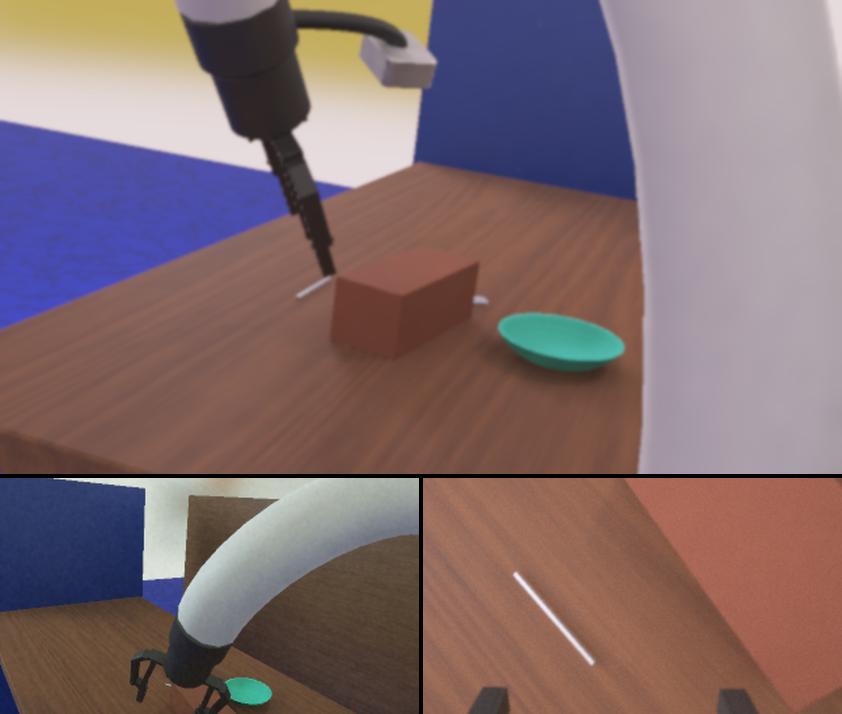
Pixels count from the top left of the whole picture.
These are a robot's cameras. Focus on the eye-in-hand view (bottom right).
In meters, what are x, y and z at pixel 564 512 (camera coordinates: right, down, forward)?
(-0.040, -0.049, 0.229)

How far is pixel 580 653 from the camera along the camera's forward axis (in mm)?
223

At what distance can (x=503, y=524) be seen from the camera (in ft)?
0.787

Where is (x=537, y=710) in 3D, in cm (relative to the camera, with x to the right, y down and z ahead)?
(-5.5, 6.7, 22.9)

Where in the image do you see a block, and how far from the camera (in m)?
[767, 531], 0.148 m

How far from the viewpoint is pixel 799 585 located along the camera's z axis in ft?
0.473

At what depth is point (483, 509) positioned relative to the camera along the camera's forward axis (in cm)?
24.4

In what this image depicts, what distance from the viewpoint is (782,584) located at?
14.6 centimetres

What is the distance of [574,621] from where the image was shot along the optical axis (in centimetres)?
22.5

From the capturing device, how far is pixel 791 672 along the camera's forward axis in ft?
0.472

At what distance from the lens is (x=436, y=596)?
252 mm
